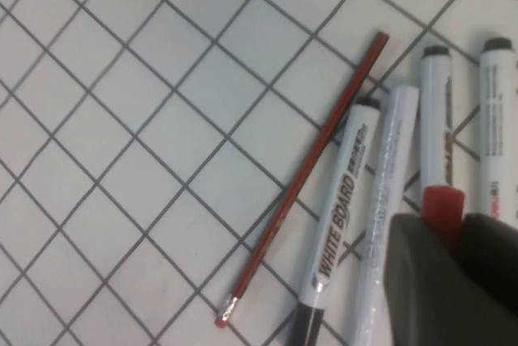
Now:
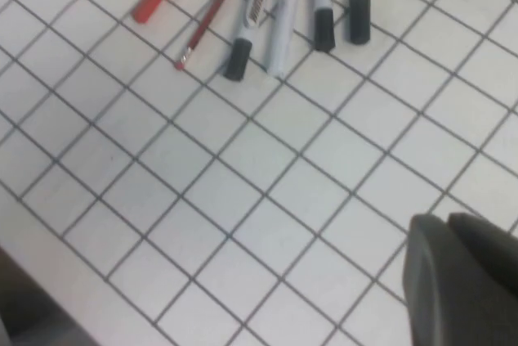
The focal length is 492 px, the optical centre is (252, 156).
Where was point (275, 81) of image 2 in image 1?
out of view
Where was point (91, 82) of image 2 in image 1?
[112, 323]
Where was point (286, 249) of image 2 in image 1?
out of view
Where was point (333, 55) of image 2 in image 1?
hidden
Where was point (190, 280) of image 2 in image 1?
out of view
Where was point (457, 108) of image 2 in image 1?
out of view
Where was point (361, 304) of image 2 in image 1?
out of view
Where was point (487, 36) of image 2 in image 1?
out of view
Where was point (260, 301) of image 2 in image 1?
out of view
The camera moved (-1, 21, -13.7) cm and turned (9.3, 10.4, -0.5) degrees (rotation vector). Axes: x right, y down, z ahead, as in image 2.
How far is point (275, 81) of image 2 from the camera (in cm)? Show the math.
In image 1: out of view, so can't triangulate
Depth ≈ 38.4 cm
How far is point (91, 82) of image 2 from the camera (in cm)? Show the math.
In image 1: (112, 323)
Lens distortion: small
Without the rotation = (112, 323) rotated by (-9.3, -10.4, 0.5) degrees = (-9, 434)
Disparity in y = 434 - 82 = 352 px
Pixels from centre = 434 - 156 = 278 px
Depth = (focal length * move down - pixels from centre * move ahead) / disparity = (492 * 21 - 278 * (-13.7)) / 352 = (10332 - (-3808.6)) / 352 = 14140.6 / 352 = 40.2 cm
